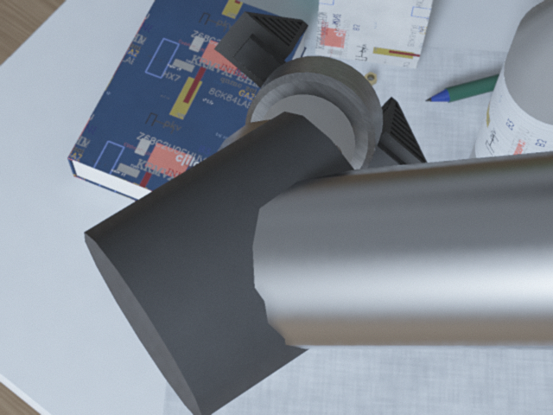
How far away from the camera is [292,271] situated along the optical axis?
0.399m

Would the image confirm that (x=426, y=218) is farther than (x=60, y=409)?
No

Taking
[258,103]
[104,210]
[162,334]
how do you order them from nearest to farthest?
[162,334] < [258,103] < [104,210]

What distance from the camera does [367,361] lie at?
2.712 ft

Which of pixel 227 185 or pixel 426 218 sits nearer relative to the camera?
pixel 426 218

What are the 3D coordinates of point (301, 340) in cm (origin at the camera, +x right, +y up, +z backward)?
(0.9, -4.8, -41.6)

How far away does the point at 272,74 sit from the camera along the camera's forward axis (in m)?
0.565

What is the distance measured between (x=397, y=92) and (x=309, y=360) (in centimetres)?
23.5

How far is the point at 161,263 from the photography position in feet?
1.330

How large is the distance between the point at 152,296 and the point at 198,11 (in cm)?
54.1

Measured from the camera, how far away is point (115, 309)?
841mm

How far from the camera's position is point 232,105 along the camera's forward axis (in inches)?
34.41

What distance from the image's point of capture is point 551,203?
1.154ft

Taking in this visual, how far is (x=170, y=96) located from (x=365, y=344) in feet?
1.651

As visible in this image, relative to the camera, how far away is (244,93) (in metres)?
0.878

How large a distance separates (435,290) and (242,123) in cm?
51.1

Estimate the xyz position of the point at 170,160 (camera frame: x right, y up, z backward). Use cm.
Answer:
(-7.9, 3.5, -85.4)
